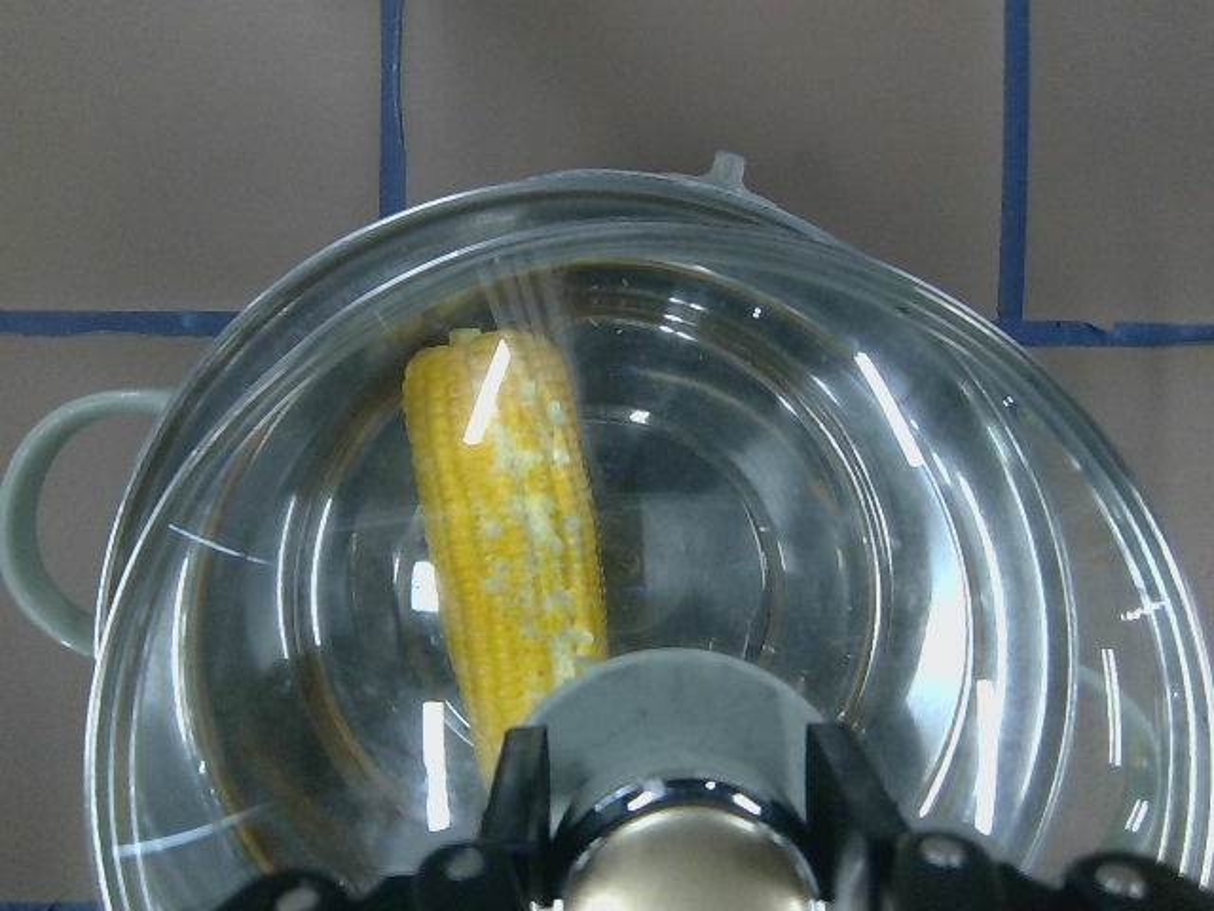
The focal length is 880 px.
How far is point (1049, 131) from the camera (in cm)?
34.0
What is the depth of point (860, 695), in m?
0.281
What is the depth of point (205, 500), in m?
0.214
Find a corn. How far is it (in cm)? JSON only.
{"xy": [490, 422], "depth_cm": 24.8}
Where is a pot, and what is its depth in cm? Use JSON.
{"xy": [854, 498], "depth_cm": 27.1}
